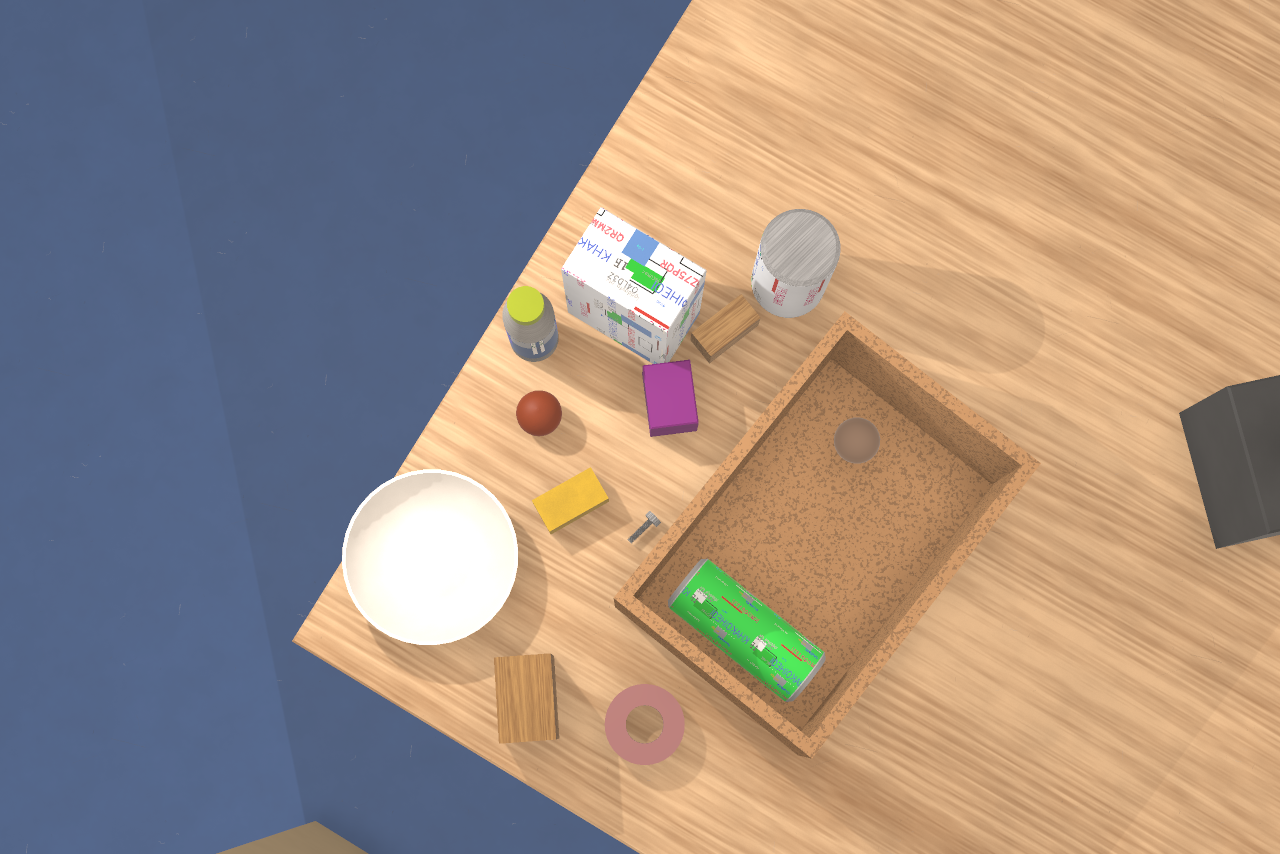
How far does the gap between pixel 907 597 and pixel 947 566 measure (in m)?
0.09

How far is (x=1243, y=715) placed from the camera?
1.49 metres

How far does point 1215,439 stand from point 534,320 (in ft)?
1.89

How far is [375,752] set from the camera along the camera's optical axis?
234.9 centimetres

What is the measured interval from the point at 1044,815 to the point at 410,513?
59.9cm

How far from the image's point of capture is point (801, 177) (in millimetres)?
1566

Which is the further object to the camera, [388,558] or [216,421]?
[216,421]

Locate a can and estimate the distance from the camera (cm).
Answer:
[795,262], 142.7 cm

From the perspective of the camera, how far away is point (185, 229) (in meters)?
2.47

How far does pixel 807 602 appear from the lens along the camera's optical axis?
150.0 centimetres

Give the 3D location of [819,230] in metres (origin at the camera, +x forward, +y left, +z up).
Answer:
(1.431, -0.147, 0.161)

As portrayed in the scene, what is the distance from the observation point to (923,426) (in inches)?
59.54

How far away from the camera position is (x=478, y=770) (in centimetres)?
234.5

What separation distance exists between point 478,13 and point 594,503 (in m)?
1.24

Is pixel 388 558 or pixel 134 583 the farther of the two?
pixel 134 583

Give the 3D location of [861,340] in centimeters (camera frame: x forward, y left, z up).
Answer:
(141.9, -18.0, 7.0)

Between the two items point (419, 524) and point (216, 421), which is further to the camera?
point (216, 421)

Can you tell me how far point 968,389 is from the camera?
153.4 centimetres
